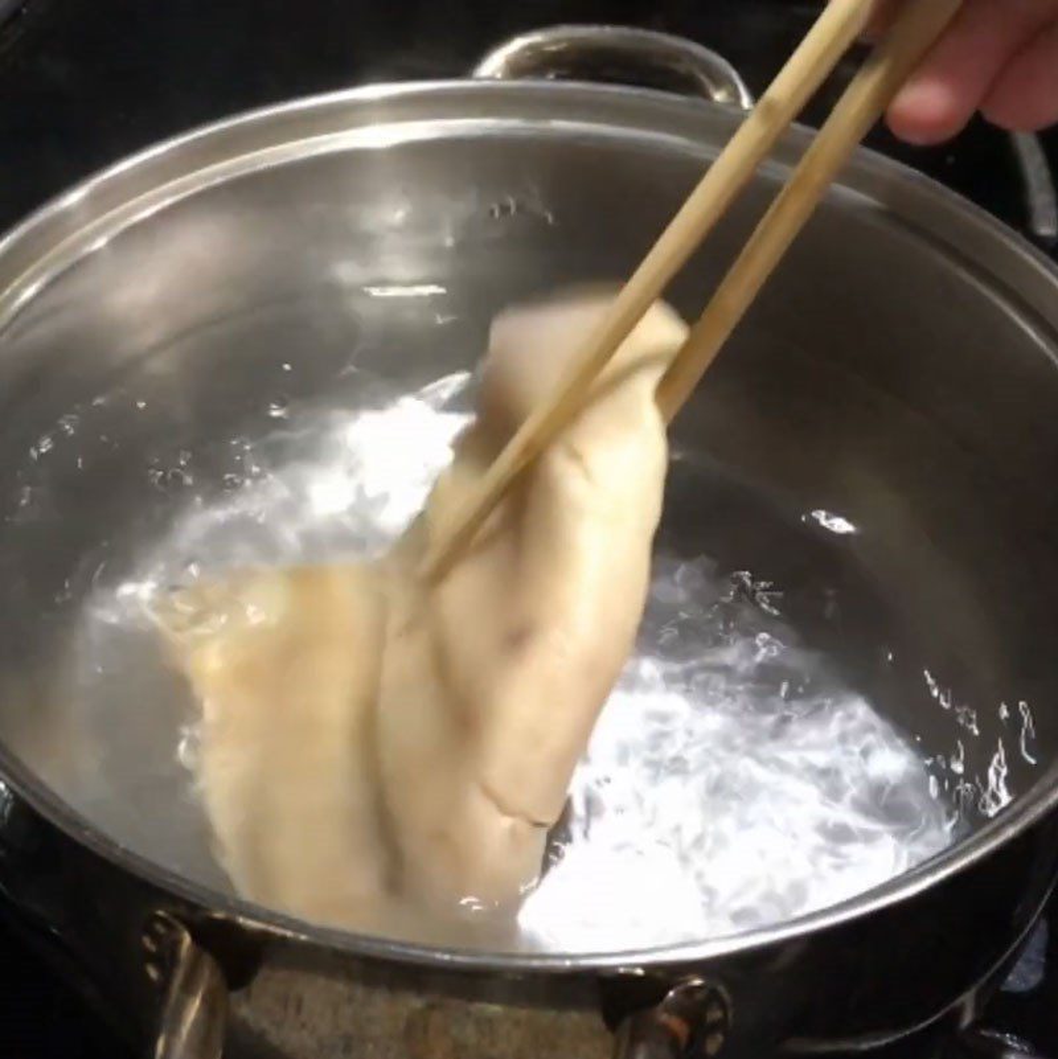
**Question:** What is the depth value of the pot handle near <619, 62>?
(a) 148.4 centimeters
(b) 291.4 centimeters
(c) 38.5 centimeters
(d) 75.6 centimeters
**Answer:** (d)

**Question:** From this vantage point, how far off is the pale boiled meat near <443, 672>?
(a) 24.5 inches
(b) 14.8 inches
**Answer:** (a)

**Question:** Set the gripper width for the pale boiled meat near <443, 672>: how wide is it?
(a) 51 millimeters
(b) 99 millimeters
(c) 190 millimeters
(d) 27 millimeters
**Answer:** (b)

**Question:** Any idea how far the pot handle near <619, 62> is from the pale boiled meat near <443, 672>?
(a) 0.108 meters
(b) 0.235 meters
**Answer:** (b)

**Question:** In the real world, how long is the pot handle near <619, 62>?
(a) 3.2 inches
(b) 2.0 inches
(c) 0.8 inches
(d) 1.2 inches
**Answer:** (a)

